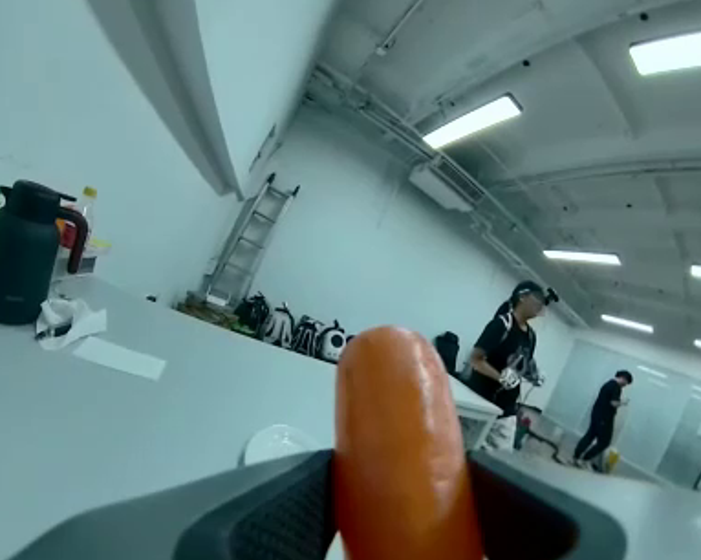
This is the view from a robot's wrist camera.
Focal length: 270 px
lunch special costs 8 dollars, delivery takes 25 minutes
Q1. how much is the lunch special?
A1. the lunch special costs 8 dollars.

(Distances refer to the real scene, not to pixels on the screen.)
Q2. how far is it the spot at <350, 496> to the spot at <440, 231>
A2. approx. 14.1 feet

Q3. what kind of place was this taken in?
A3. a large indoor workspace

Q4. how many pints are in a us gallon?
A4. 8 pints

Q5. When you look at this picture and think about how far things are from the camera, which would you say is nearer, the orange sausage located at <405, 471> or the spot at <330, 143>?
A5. the orange sausage located at <405, 471>

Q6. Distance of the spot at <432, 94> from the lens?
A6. approx. 8.3 feet

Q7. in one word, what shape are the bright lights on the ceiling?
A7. rectangular

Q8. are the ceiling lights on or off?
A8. they're on

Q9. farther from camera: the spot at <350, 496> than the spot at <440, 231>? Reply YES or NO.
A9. NO

